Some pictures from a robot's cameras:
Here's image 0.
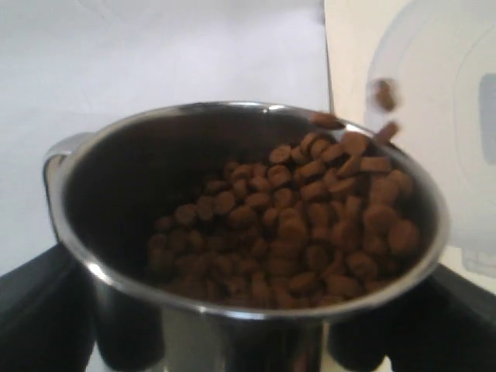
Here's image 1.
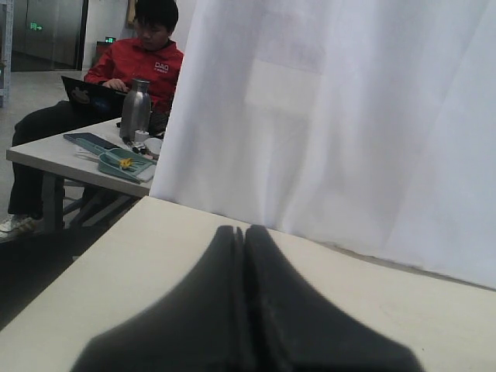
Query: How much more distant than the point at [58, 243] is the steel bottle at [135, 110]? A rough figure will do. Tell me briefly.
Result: Around 0.43 metres, I think.
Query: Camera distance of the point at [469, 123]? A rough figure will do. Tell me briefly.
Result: Its depth is about 0.58 metres.
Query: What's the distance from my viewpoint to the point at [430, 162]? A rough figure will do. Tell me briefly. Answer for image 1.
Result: 0.60 metres from the camera.
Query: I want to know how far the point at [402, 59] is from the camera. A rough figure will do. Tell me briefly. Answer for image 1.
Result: Roughly 0.57 metres.
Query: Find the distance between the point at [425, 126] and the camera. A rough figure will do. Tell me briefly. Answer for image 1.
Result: Roughly 0.59 metres from the viewpoint.
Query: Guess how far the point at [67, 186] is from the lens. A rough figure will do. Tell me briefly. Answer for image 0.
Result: About 0.10 metres from the camera.
